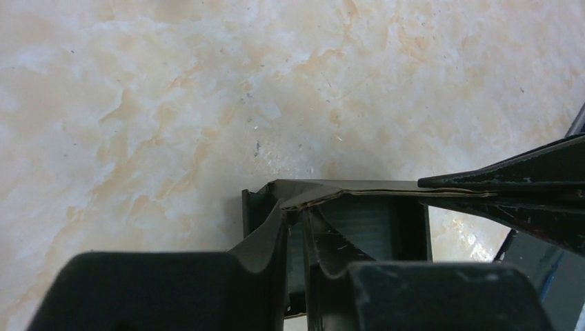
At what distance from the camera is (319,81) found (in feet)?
0.82

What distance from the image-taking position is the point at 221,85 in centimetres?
21.9

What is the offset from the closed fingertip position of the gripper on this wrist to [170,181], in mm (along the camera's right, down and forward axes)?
(-83, -9, 46)

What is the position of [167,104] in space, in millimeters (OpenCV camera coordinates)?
(-88, -42, 203)

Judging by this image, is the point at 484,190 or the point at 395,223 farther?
the point at 395,223

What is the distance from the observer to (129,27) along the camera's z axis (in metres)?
0.20

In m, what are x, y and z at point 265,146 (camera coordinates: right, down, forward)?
(-0.023, -0.014, 0.224)

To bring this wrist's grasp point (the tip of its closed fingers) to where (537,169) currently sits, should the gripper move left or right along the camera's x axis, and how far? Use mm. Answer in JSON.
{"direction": "right", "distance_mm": 87}

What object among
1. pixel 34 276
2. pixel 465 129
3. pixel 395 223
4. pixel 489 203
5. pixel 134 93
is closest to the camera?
pixel 489 203

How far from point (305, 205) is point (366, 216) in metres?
0.12

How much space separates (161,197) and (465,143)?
28.6cm

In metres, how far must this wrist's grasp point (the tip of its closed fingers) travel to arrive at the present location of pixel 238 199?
0.07

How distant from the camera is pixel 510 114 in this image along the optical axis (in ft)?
1.11

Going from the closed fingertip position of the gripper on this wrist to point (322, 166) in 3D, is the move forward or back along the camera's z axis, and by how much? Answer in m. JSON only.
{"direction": "forward", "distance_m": 0.089}

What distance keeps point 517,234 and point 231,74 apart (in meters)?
0.32

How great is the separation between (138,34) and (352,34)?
0.18 metres

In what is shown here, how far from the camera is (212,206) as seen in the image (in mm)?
203

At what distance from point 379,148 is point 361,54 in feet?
0.29

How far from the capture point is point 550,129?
363 mm

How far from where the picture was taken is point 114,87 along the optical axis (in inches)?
7.57

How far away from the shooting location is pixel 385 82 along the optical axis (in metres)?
0.28

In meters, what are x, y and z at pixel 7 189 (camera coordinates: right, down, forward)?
(-0.161, 0.013, 0.164)

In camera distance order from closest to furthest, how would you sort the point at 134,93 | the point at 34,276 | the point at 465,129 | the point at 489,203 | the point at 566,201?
the point at 566,201
the point at 489,203
the point at 34,276
the point at 134,93
the point at 465,129

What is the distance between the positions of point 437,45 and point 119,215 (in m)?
0.33

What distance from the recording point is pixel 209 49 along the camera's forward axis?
220mm

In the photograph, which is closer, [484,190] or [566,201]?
[566,201]

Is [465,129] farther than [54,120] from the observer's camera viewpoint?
Yes
